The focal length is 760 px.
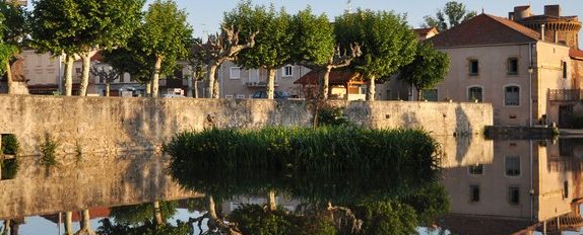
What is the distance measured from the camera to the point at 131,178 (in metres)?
21.1

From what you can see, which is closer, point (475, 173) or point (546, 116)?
point (475, 173)

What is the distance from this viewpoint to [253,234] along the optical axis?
39.6ft

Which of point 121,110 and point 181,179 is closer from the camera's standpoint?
point 181,179

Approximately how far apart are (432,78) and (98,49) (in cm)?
2630

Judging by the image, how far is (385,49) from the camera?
45.9 m

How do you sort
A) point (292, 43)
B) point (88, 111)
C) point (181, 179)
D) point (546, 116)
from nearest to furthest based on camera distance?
point (181, 179), point (88, 111), point (292, 43), point (546, 116)

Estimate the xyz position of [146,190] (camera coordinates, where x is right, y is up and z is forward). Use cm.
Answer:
(-346, -176, 1820)

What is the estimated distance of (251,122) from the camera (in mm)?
36468

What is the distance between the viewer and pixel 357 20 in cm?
4872

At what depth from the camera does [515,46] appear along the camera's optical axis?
5589 cm

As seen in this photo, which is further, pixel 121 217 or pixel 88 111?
pixel 88 111

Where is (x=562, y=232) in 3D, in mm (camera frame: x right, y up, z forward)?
(4333, -1846, 12358)

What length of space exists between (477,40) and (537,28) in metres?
12.4

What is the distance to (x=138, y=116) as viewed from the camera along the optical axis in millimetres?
31592

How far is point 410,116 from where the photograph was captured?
46626mm

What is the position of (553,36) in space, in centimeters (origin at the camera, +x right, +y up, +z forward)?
(2256, 697, 6644)

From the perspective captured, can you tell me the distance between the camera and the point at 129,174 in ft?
73.0

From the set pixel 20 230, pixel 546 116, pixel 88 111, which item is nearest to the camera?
pixel 20 230

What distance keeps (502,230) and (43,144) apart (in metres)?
20.1

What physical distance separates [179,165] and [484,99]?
38075 millimetres

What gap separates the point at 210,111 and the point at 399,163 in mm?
13996

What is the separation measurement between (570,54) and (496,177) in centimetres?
4229
